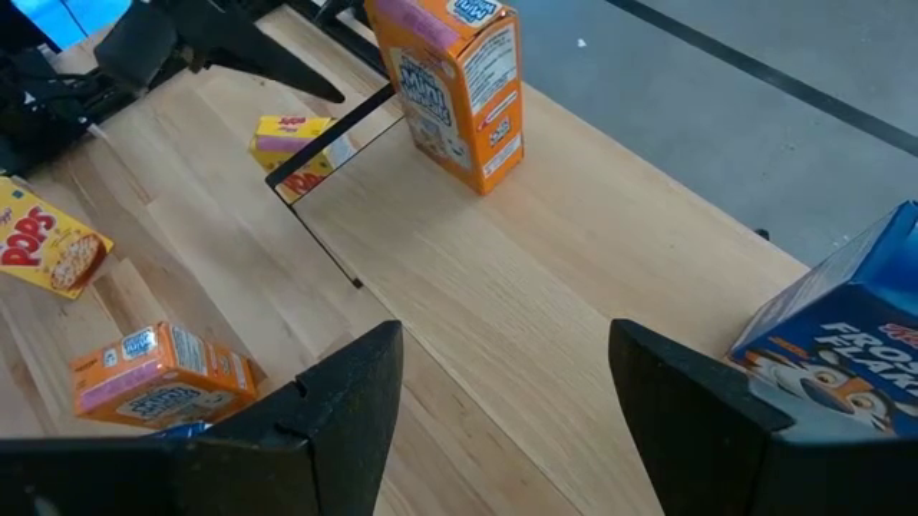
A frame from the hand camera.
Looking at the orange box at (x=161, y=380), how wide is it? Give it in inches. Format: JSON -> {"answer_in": 5.4}
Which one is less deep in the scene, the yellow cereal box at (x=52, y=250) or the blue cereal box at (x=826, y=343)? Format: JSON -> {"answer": "blue cereal box"}
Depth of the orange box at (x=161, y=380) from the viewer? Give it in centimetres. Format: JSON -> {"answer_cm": 32.8}
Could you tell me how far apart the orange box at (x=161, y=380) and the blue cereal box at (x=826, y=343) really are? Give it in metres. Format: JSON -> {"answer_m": 0.391}
